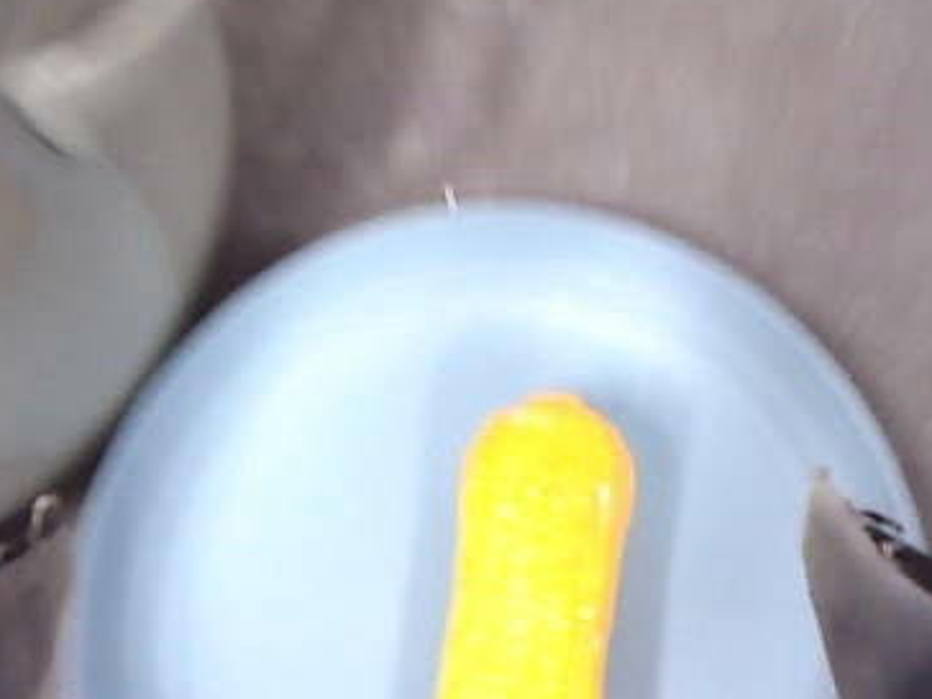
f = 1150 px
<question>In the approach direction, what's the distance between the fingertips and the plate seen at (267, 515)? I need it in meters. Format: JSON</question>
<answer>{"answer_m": 0.145}</answer>
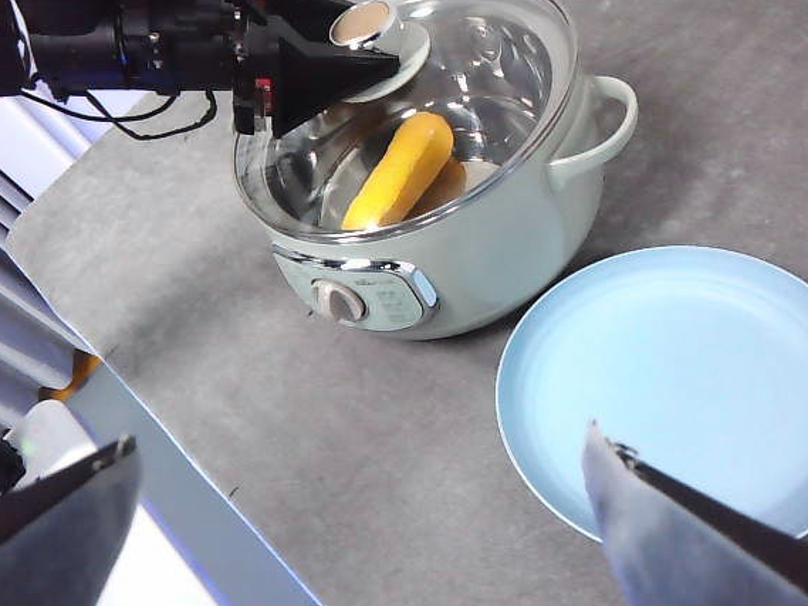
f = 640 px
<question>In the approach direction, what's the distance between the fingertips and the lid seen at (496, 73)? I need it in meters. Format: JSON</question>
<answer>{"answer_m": 0.372}</answer>
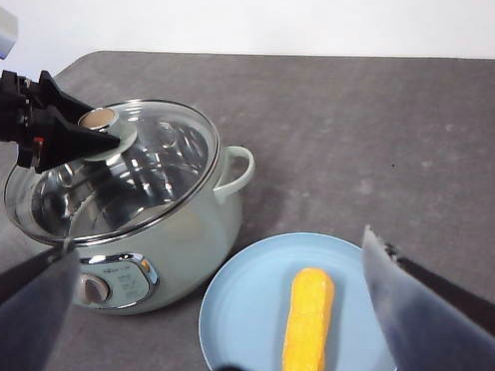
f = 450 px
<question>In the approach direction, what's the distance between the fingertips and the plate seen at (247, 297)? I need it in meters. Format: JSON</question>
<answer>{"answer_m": 0.281}</answer>
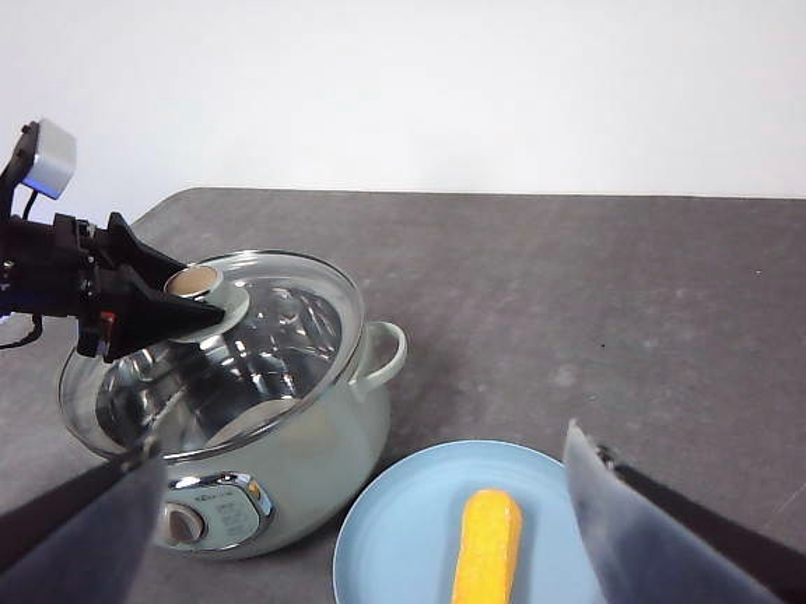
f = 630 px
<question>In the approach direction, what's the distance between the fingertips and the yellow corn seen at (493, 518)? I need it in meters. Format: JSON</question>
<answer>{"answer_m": 0.243}</answer>
